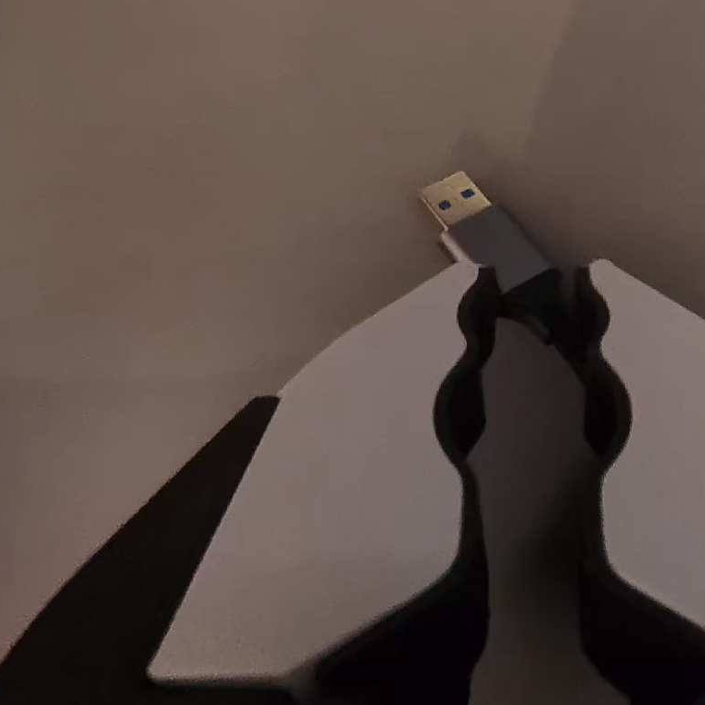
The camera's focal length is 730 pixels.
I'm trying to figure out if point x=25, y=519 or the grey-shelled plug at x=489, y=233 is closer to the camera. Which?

Should be the grey-shelled plug at x=489, y=233.

